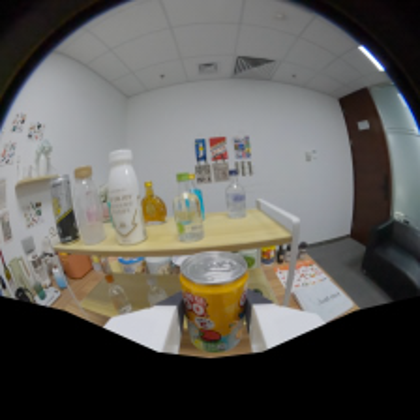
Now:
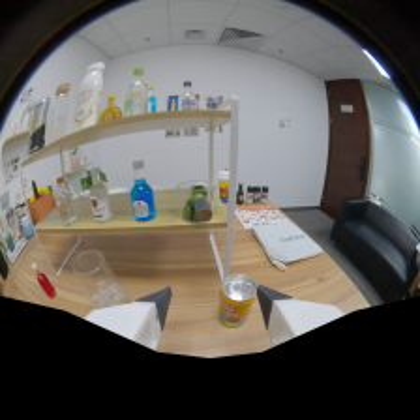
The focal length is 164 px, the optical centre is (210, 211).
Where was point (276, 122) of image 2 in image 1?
[302, 157]
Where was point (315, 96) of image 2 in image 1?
[334, 119]
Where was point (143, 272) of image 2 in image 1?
hidden
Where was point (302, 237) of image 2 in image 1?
[337, 294]
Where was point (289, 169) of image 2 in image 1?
[320, 203]
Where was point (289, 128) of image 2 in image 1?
[315, 160]
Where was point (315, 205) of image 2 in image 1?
[346, 233]
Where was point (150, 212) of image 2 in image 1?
hidden
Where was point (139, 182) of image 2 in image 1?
hidden
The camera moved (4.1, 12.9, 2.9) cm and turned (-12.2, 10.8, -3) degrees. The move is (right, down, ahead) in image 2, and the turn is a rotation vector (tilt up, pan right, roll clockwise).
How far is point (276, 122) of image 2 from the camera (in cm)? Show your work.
Match in image 1: (302, 157)
Lens distortion: too large to triangulate
Depth by eye ~ 191.3 cm
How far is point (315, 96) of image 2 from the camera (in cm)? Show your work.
Match in image 1: (334, 119)
Lens distortion: too large to triangulate
Depth by eye ~ 175.1 cm
